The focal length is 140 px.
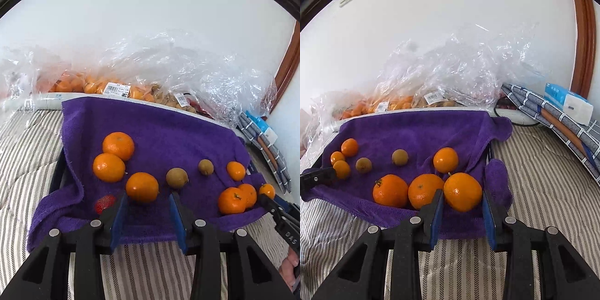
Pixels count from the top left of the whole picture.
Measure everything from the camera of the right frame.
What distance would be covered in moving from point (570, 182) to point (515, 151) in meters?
0.11

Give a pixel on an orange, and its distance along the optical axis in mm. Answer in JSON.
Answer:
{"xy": [462, 192], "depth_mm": 105}

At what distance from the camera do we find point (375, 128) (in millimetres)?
293

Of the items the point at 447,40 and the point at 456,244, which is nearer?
the point at 456,244

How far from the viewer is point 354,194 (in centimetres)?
16.9

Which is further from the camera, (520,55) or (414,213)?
(520,55)

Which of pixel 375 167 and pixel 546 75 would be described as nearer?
pixel 375 167

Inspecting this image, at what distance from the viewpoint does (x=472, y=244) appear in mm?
117

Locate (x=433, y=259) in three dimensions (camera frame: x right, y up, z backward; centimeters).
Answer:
(-1.8, -10.5, -10.7)

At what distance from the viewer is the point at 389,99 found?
0.37 metres

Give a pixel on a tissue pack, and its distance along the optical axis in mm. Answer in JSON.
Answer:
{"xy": [569, 103], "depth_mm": 213}

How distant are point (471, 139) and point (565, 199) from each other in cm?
17.4

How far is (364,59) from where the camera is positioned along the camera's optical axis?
1.169 ft

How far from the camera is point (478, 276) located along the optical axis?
89 mm

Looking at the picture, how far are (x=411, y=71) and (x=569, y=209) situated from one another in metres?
0.47

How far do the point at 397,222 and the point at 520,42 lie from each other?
1.007 feet

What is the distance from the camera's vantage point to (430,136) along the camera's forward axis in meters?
0.25

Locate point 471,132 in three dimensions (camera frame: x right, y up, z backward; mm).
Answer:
(36, 31, -243)

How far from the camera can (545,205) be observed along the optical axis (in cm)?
13.5

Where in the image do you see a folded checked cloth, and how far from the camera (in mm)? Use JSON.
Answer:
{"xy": [575, 133], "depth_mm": 160}
